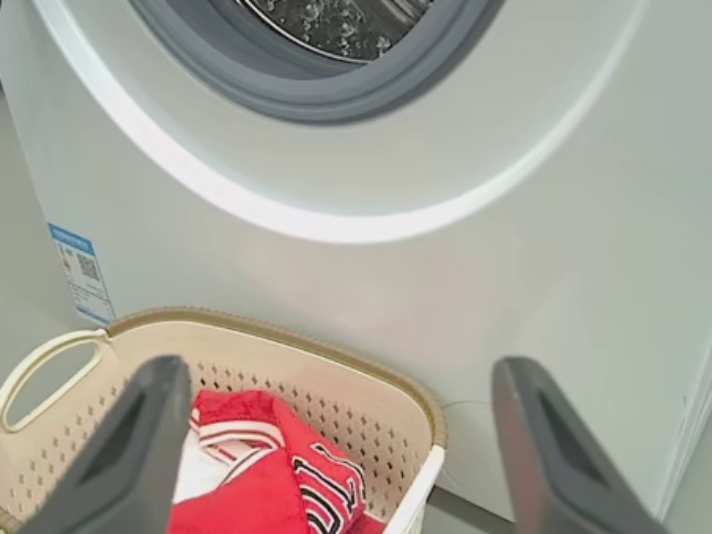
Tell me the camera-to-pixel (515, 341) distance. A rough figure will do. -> approximately 19 in
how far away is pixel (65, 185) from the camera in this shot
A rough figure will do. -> approximately 27 in
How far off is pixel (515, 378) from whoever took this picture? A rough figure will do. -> approximately 4 in
